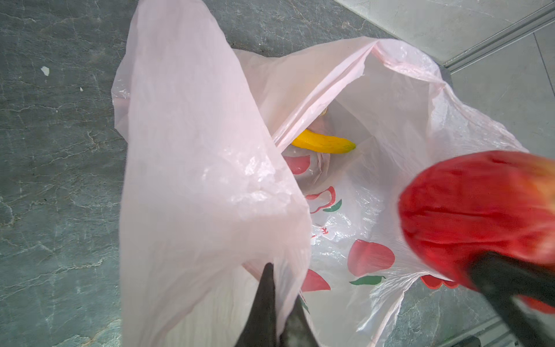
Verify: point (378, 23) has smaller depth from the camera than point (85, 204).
No.
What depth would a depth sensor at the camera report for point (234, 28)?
0.33 metres.
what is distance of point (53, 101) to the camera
0.21 metres.
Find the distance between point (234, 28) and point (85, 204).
0.31 metres.
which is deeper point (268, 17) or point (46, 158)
Point (268, 17).
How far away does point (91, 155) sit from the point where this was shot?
0.22 metres.
